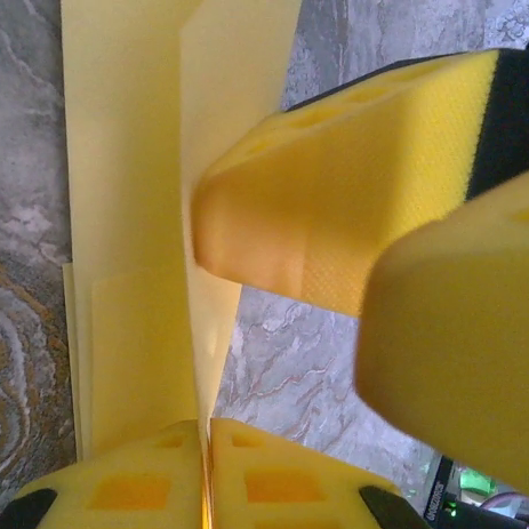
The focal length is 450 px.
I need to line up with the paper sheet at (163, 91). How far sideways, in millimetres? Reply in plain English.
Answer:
Best guess: 8mm to the left.
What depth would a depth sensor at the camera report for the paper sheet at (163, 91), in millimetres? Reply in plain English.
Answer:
The depth is 83mm.
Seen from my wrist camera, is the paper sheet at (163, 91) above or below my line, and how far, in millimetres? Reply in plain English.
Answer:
Approximately 67mm up.
